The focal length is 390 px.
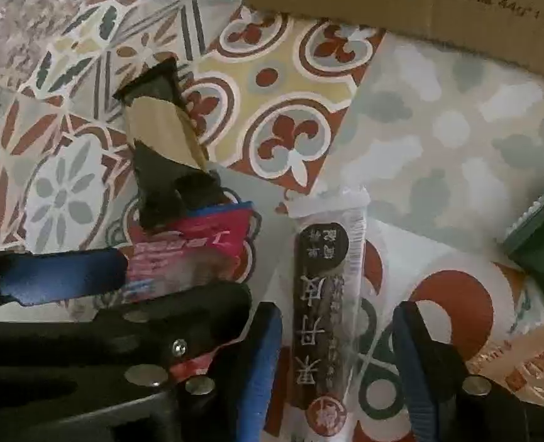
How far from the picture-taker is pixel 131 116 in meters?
0.183

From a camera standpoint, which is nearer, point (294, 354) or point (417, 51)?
point (294, 354)

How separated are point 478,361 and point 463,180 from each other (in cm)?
7.0

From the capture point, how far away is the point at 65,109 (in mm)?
224

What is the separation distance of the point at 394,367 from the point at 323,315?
0.033m

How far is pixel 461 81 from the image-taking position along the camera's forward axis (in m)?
0.149

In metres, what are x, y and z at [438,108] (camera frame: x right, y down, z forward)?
(0.069, -0.048, 0.148)

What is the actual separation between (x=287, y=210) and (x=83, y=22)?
0.248 metres

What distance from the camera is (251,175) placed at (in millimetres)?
164

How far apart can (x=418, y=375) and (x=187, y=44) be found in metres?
0.204

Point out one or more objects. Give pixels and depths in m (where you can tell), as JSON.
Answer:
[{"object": "clear-wrapped brown fruit bar", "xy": [328, 317]}, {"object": "orange packet", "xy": [526, 361], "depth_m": 0.093}]

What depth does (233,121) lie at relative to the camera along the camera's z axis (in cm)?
17.7

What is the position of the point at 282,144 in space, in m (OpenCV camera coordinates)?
(0.004, -0.033, 0.164)

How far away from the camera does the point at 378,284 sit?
13.5 cm

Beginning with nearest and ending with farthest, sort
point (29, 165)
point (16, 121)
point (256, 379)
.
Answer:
point (256, 379)
point (29, 165)
point (16, 121)

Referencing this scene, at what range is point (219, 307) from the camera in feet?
0.339

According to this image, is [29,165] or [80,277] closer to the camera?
[80,277]

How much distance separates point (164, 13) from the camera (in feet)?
0.736
